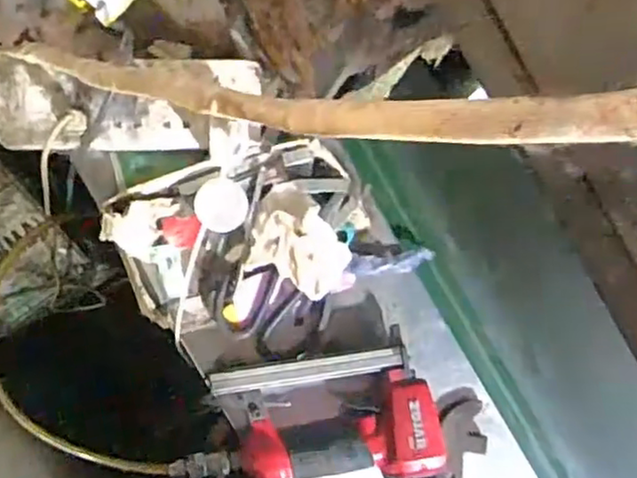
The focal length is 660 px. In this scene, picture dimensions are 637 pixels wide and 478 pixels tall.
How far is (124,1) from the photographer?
1.754 feet

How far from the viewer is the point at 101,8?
20.54 inches

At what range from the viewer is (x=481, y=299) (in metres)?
0.628

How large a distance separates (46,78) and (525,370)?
0.485 metres

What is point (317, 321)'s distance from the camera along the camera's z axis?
578mm

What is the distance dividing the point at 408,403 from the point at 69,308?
0.391m

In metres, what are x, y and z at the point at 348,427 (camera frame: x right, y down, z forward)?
(0.025, 0.161, 0.556)

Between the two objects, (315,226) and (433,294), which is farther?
(433,294)

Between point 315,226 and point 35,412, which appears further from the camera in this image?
point 35,412

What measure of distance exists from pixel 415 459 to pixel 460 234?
0.211 meters

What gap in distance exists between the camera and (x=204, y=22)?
586 millimetres

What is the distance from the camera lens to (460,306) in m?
0.628

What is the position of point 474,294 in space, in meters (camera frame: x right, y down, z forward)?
(0.143, 0.053, 0.628)

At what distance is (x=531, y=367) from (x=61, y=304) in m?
0.488

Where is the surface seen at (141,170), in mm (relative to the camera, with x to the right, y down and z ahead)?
(-151, -58, 559)

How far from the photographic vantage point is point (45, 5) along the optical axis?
548 millimetres

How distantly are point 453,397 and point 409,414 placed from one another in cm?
6.4

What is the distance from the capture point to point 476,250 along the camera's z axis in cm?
62.8

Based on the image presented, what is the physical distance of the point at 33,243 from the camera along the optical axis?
2.079 ft

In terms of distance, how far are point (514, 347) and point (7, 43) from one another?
0.513 metres

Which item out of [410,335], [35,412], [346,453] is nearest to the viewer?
[346,453]

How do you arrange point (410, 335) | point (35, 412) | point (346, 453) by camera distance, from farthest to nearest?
point (35, 412)
point (410, 335)
point (346, 453)
